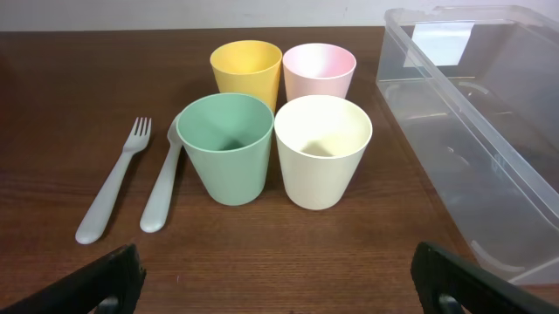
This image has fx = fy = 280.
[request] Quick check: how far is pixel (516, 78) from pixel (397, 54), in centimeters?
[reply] The real-world distance between pixel (516, 78) and pixel (397, 54) is approximately 18.0 cm.
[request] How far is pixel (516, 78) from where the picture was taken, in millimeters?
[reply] Along the camera's viewing axis, pixel (516, 78) is 376 mm out.
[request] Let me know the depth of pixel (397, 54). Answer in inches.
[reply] The camera is separated from pixel (397, 54) by 13.4 in.
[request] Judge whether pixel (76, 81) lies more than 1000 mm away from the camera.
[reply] no
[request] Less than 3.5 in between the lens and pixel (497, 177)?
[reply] no
